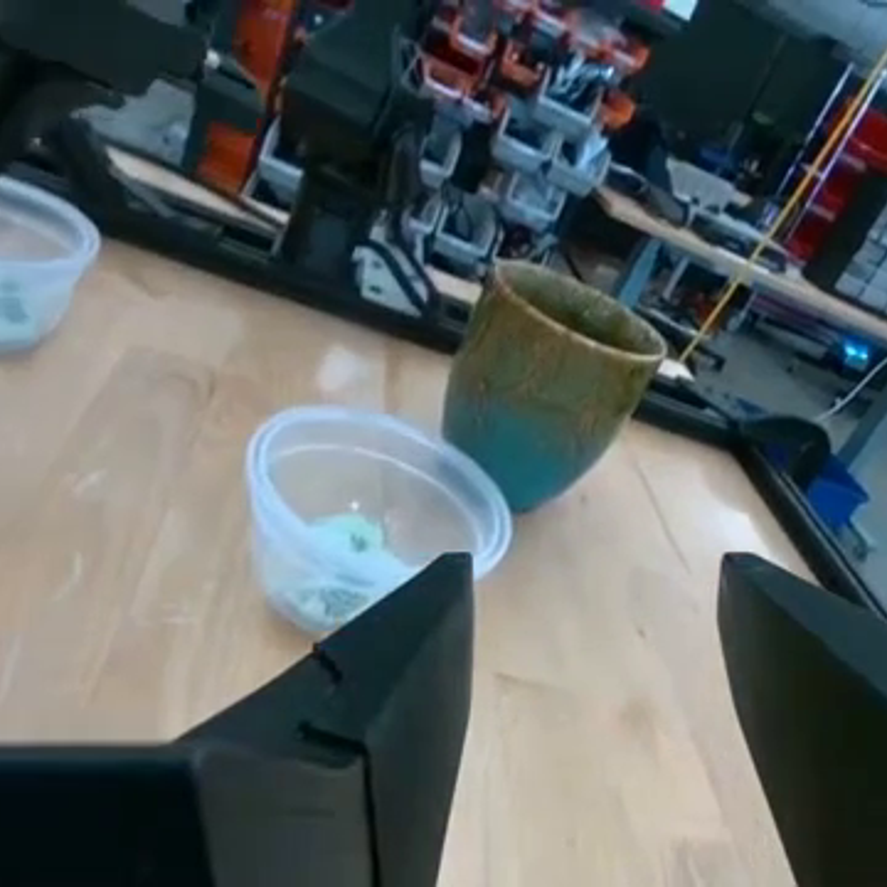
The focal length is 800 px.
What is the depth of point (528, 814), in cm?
27.6
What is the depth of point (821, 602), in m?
0.088
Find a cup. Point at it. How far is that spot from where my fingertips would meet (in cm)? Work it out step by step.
Where the fingertips would meet: pixel (594, 584), depth: about 10.9 cm
Cup: pixel (558, 358), depth: about 37.1 cm
Forward = object depth - fingertip depth = 37.1 - 10.9 = 26.2 cm
Right of the fingertips: about 0.9 cm
Down from the fingertips: about -6.0 cm
Total distance = sqrt(forward^2 + right^2 + down^2) = sqrt(26.2^2 + 0.9^2 + (-6.0)^2) = 26.9 cm
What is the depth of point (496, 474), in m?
0.412
